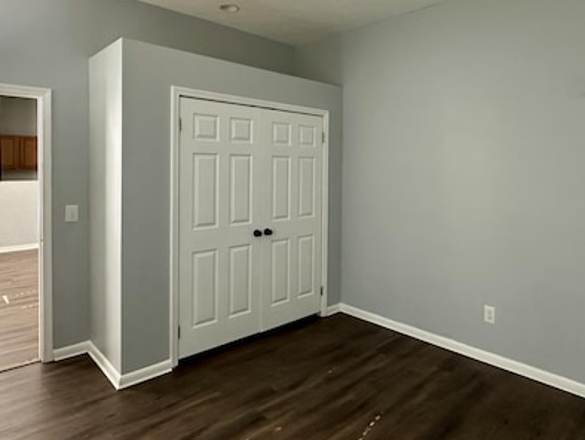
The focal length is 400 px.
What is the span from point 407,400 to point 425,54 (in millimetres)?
2696

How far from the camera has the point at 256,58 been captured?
4.19 metres

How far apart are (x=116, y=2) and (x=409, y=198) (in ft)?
9.75

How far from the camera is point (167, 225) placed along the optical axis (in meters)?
3.07

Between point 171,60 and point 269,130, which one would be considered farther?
point 269,130

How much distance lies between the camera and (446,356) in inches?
125

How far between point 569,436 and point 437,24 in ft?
9.95

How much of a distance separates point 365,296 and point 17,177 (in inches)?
270

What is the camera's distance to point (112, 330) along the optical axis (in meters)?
3.07

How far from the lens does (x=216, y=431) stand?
8.04 feet

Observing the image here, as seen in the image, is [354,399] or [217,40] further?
[217,40]

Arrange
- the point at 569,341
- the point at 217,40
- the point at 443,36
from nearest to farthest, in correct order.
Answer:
the point at 569,341 < the point at 443,36 < the point at 217,40

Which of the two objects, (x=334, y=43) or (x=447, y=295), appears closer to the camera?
(x=447, y=295)

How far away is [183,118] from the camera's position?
3.04 m

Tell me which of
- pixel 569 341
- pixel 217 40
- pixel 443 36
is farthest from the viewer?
pixel 217 40

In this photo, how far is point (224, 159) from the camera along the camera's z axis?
3282 mm

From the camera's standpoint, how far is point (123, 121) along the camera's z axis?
2.81 m

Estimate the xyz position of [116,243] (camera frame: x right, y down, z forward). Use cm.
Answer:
(-119, 14, 296)

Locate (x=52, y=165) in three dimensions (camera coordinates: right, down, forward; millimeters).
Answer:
(-1780, -430, 3226)

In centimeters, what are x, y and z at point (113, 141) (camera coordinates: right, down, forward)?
(-123, -56, 293)

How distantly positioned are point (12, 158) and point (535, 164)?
822 centimetres

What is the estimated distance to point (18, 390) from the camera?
118 inches

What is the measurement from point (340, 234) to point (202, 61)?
212 cm
